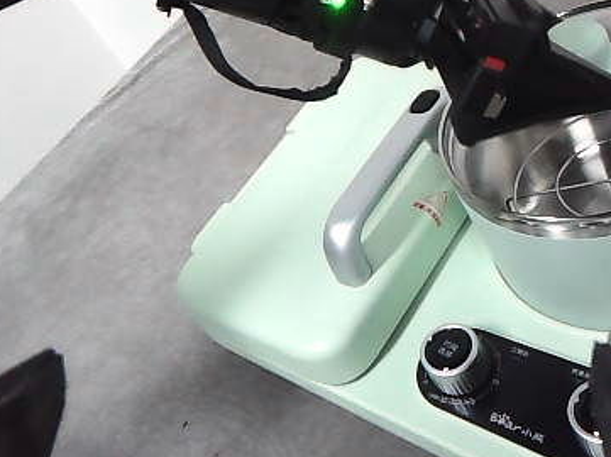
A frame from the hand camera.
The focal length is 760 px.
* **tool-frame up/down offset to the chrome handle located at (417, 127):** Down 6 cm.
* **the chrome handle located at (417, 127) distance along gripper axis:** 34 cm.
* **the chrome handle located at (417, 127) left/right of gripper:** Right.
